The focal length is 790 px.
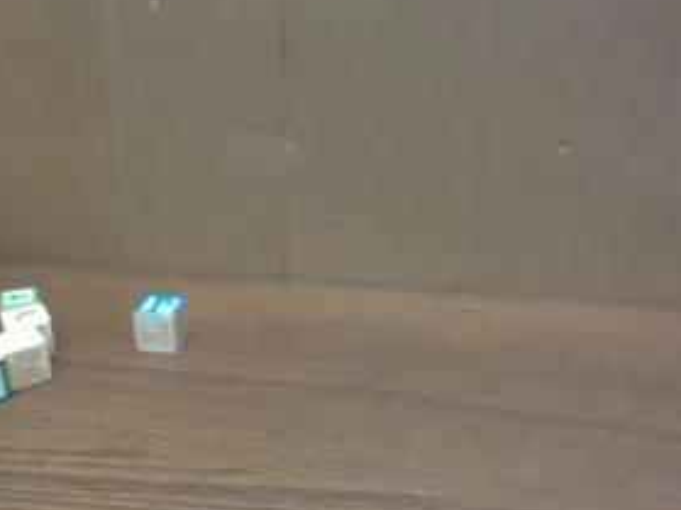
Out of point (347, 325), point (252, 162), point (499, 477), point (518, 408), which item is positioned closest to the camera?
point (499, 477)

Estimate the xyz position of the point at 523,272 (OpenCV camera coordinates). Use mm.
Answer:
(129, 14, 616)

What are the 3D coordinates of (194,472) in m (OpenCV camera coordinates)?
(-0.078, 0.116, 0.412)

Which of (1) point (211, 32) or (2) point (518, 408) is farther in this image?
(1) point (211, 32)

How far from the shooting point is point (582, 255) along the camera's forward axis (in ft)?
1.981

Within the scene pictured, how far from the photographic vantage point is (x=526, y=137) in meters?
0.580

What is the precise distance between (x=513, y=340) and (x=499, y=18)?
0.211 m

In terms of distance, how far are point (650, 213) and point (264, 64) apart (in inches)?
11.17

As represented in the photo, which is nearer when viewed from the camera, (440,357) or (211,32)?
(440,357)

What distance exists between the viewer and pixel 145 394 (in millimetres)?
486

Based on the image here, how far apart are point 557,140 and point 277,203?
203mm

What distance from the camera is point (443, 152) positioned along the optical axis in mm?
594

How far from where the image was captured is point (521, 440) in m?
0.449

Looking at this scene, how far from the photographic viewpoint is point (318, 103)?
596mm

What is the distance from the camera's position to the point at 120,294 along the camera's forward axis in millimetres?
631

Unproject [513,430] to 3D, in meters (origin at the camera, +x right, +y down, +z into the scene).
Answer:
(0.094, 0.098, 0.459)

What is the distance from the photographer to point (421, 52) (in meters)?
0.571

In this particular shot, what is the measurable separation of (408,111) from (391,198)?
0.214 feet

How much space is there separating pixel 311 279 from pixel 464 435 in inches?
9.14

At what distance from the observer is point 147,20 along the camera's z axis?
1.948ft

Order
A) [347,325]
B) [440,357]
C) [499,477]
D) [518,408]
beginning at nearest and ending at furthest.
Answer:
[499,477]
[518,408]
[440,357]
[347,325]

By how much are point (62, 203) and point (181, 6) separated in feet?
0.662

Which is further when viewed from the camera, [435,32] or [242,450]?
[435,32]
